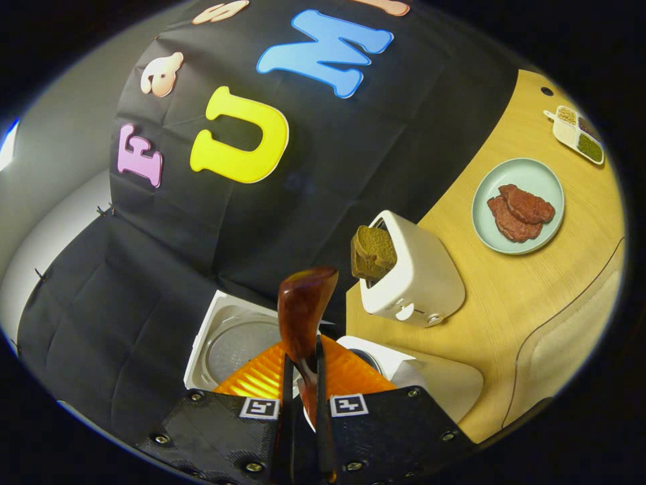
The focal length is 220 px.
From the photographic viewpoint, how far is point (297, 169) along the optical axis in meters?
0.59

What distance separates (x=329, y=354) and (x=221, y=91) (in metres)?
0.73

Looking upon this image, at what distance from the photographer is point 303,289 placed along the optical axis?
0.09 metres

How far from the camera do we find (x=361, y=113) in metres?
0.47

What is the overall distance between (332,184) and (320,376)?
0.59 meters

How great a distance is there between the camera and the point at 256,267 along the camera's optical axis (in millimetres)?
818

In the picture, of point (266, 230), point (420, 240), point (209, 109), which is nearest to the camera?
point (420, 240)

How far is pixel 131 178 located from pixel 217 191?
49.0 centimetres

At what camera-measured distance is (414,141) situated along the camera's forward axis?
0.49m

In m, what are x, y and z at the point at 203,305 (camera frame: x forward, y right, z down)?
(0.861, -0.551, 0.335)

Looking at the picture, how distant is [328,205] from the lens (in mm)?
651

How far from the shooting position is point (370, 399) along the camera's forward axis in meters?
0.06

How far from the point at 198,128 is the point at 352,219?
2.003ft

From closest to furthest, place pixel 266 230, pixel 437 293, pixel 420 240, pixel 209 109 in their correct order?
pixel 437 293
pixel 420 240
pixel 209 109
pixel 266 230

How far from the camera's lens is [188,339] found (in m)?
0.77

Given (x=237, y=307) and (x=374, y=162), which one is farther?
(x=374, y=162)

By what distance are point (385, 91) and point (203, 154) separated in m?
0.58

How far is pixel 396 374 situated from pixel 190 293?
980 millimetres

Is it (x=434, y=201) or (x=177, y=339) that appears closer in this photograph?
(x=434, y=201)

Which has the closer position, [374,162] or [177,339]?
[374,162]

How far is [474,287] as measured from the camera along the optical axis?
1.077 feet

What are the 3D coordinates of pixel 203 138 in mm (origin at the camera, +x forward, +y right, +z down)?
(534, -367, -378)

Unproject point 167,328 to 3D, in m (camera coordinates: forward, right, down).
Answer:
(0.743, -0.718, 0.460)
